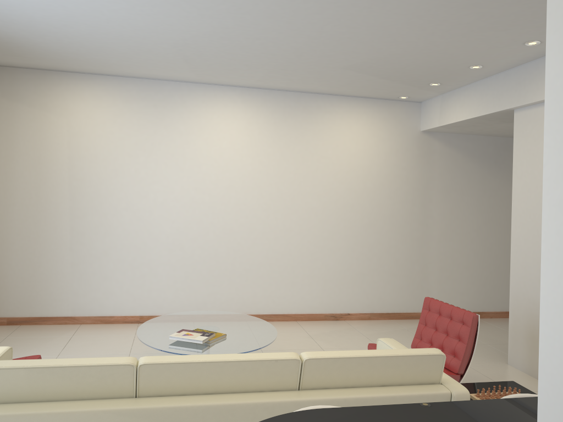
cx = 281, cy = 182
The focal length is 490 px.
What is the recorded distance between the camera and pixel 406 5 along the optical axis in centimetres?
369

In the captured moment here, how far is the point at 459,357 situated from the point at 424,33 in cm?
277

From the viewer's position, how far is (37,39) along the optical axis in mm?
4920

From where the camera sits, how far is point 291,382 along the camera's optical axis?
241 cm

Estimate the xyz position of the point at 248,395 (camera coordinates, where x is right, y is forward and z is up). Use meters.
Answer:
(-0.16, 2.33, -1.03)

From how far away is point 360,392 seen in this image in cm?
243

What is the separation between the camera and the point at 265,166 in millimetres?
6692

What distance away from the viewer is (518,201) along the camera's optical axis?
205 inches

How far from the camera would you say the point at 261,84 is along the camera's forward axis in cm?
651

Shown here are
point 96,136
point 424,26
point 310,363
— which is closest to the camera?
point 310,363

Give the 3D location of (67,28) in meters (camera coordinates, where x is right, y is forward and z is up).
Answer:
(-2.00, 4.55, 1.43)

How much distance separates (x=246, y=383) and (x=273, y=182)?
446 centimetres

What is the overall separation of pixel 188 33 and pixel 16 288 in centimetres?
390

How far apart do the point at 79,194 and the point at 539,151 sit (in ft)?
17.5

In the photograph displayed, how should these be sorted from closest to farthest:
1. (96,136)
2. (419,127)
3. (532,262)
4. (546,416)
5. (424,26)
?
(546,416), (424,26), (532,262), (96,136), (419,127)

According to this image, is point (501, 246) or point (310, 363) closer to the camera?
point (310, 363)

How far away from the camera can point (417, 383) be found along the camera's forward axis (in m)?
2.57

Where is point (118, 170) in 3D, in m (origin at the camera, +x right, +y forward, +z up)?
(-2.10, 6.28, 0.16)

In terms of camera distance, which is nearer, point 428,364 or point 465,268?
point 428,364

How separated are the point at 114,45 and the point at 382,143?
12.7 ft

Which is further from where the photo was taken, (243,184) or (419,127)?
(419,127)

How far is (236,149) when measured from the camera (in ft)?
21.7

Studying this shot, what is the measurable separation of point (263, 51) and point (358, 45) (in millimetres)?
982
